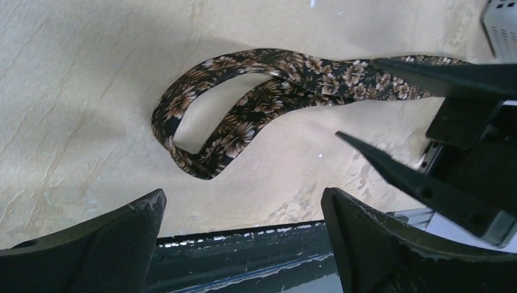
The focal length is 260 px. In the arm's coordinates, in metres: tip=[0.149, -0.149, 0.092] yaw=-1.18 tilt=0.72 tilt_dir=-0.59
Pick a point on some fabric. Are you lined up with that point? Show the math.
Fabric: at (313, 80)
Spot straight below the gripper: (194, 145)
Offset right in the image ~ 0.113 m
Offset up in the image ~ 0.039 m
Image right, in the arm's axes = (cos(yaw), sin(yaw)) = (cos(-1.18), sin(-1.18)) = (0.381, -0.925)
Image up, in the arm's axes = (-sin(yaw), cos(yaw)) = (0.925, 0.381)
Move = offset right * image right + offset up * image up = 0.113 * (0.381, -0.925) + 0.039 * (0.925, 0.381) = (0.079, -0.090) m
New position = tip + move = (0.149, -0.149) + (0.079, -0.090) = (0.228, -0.239) m
Length of the move = sqrt(0.079**2 + (-0.090)**2) = 0.120 m
Lined up (within 0.02 m)? 0.120 >= 0.02, so no
